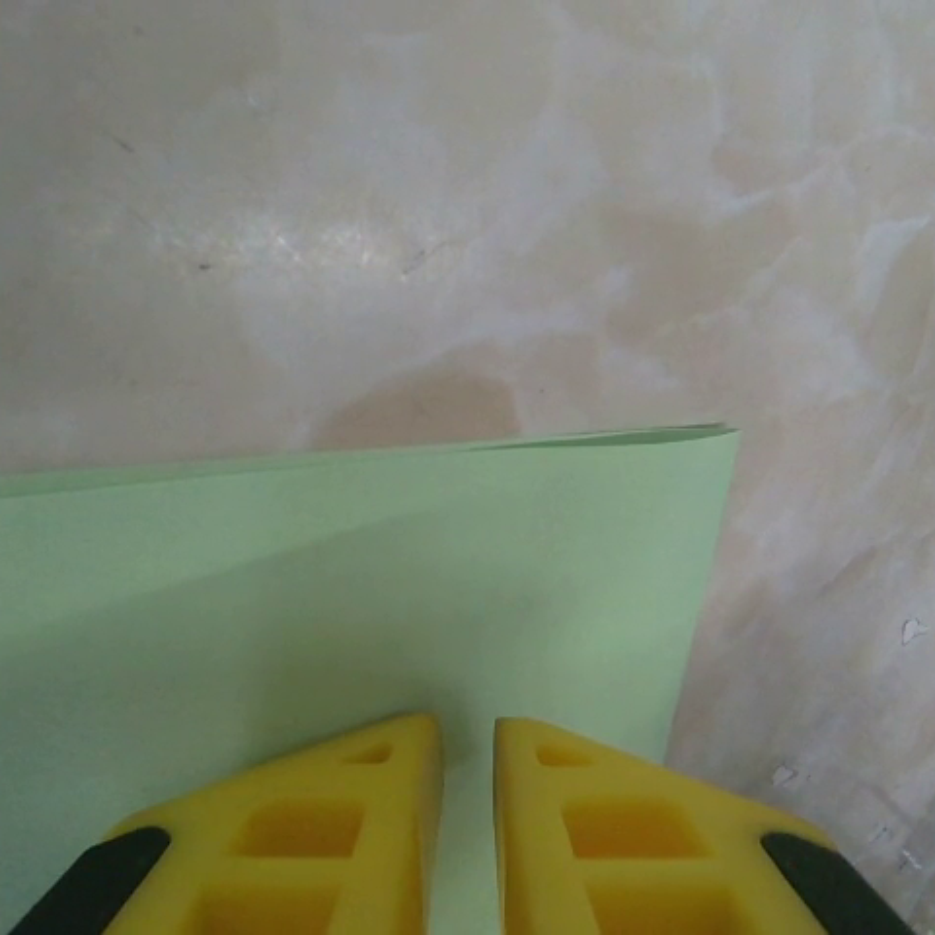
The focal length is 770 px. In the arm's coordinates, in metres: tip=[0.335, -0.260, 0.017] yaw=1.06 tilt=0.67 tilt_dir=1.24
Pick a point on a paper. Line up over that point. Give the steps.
Paper: pixel (86, 653)
Going straight down, the gripper lands at: (451, 743)
Error right in the picture ≈ -0.038 m
Error up in the picture ≈ 0.028 m
Picture right, in the arm's axes = (cos(yaw), sin(yaw)) = (cos(1.06), sin(1.06)) = (0.489, 0.872)
Picture up, in the arm's axes = (-sin(yaw), cos(yaw)) = (-0.872, 0.489)
Move = error right × picture right + error up × picture up = -0.038 × (0.489, 0.872) + 0.028 × (-0.872, 0.489) = (-0.043, -0.019) m
New position = tip + move = (0.335, -0.260) + (-0.043, -0.019) = (0.292, -0.279) m
Distance to move = √((-0.043)² + (-0.019)²) = 0.047 m
Already lined up (within 0.02 m)? 0.047 ≥ 0.02, so no
